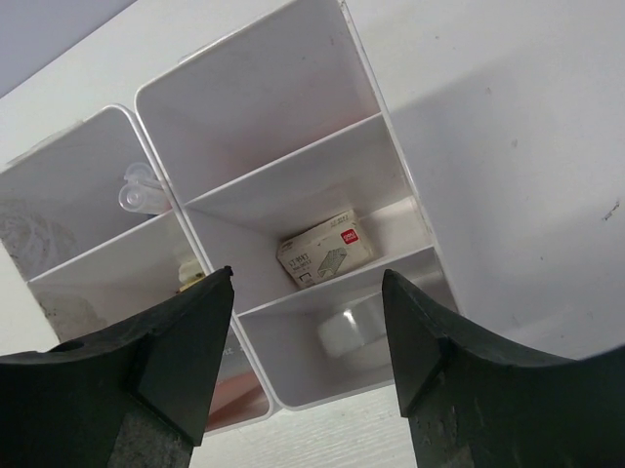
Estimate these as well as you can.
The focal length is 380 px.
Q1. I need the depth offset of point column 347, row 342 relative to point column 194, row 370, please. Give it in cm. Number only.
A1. 13.4

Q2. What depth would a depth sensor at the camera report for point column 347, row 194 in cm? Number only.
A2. 21.0

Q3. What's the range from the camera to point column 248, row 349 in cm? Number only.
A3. 17.4

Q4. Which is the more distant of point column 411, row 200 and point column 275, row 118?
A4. point column 411, row 200

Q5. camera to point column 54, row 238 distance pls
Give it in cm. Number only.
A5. 21.1

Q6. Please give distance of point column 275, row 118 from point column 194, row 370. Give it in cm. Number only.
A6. 13.8

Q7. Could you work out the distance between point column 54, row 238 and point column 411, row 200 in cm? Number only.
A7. 21.0

